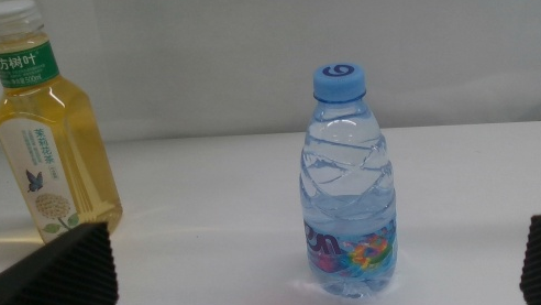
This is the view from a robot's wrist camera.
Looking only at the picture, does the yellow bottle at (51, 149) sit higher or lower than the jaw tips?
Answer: The yellow bottle at (51, 149) is higher in the picture.
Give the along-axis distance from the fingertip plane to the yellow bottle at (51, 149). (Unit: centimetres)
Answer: Estimated 25.0 centimetres.
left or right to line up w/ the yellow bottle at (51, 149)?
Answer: Left, judging by the image.
